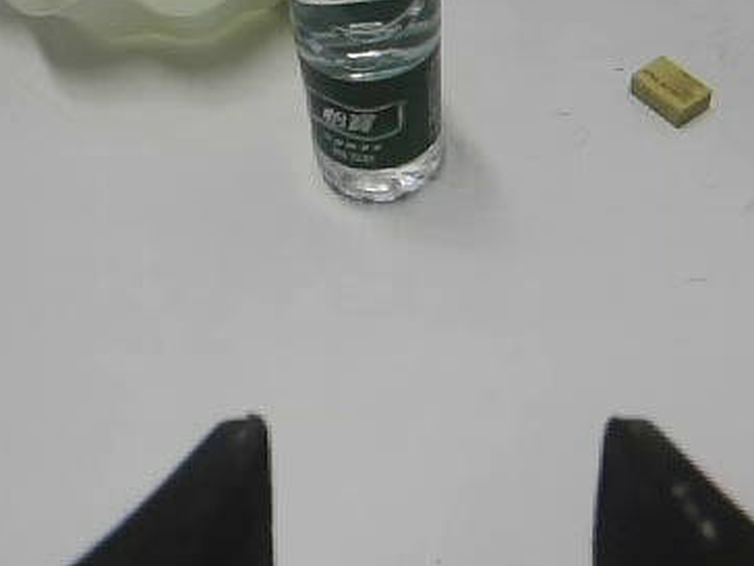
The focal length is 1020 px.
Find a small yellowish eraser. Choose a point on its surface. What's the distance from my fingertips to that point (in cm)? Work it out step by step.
Where the fingertips would meet: pixel (431, 520), depth: about 12.0 cm
Small yellowish eraser: pixel (663, 83), depth: about 47.2 cm
Forward = object depth - fingertip depth = 47.2 - 12.0 = 35.2 cm
Right of the fingertips: about 11.5 cm
Down from the fingertips: about -9.8 cm
Distance = sqrt(forward^2 + right^2 + down^2) = sqrt(35.2^2 + 11.5^2 + (-9.8)^2) = 38.3 cm
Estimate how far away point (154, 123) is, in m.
0.486
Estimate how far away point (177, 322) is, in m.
0.416
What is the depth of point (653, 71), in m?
0.477
